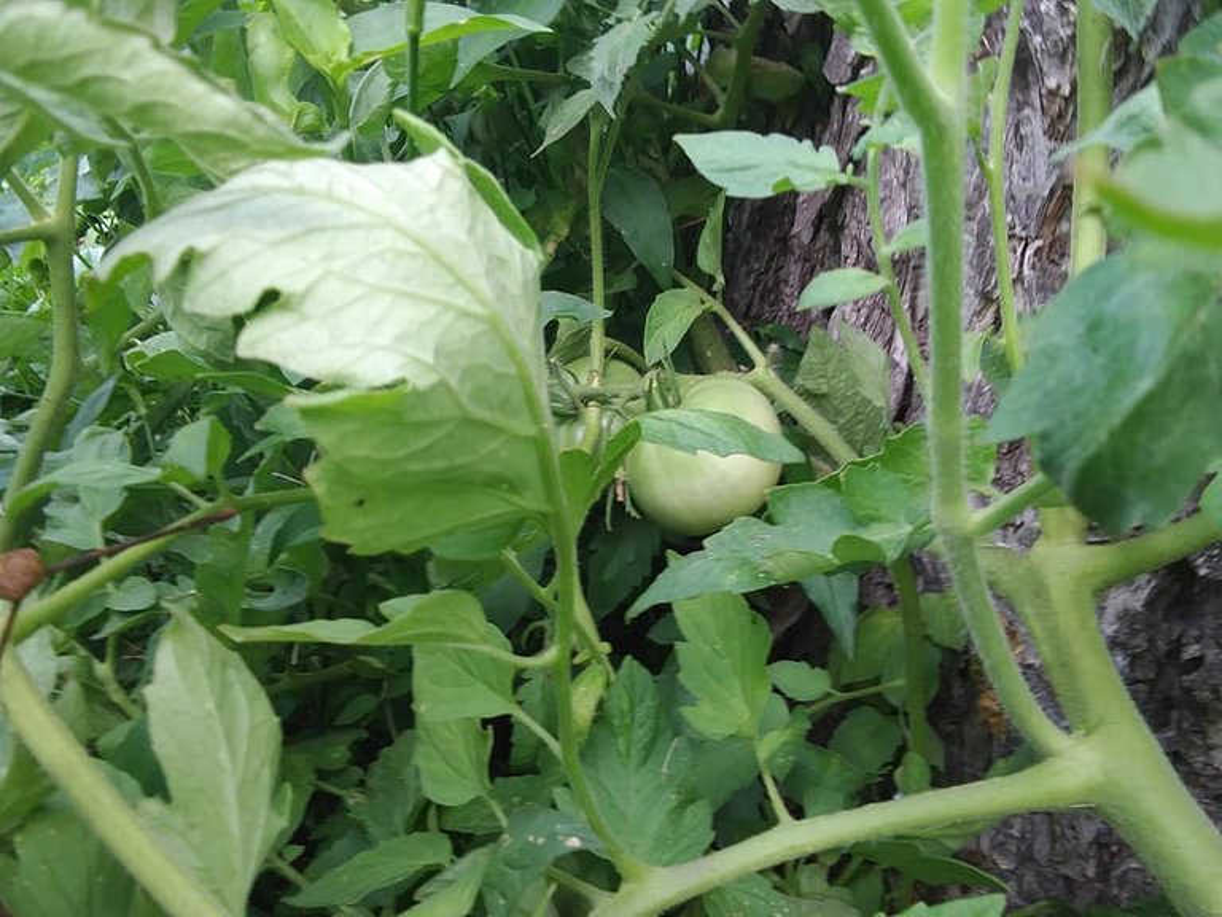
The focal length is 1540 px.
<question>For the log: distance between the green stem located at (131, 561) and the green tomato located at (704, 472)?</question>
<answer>Approx. 23.4 cm</answer>
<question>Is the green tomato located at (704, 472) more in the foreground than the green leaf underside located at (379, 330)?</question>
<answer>Nope</answer>
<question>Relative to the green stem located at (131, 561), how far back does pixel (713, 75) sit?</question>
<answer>Approx. 27.3 cm</answer>
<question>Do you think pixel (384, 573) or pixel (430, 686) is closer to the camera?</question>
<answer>Pixel (430, 686)</answer>
